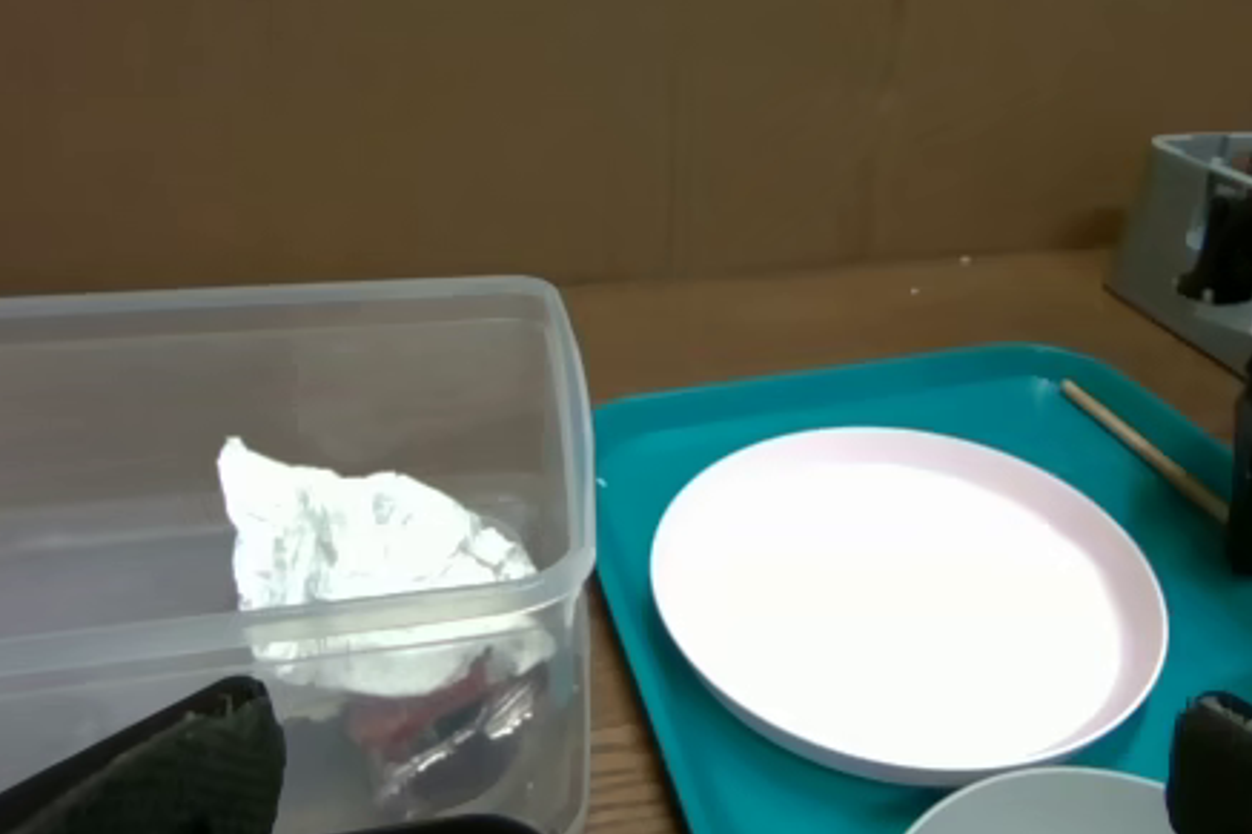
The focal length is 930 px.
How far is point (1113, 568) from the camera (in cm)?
35.8
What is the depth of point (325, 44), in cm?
51.1
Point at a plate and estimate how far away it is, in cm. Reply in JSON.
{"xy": [909, 600], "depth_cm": 35.6}
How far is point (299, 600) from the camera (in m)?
0.273
